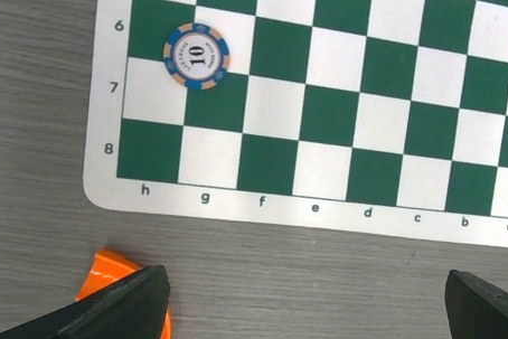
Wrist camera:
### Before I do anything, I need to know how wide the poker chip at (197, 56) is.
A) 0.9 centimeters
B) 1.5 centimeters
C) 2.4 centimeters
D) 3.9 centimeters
D

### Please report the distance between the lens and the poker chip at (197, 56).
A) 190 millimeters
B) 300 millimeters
B

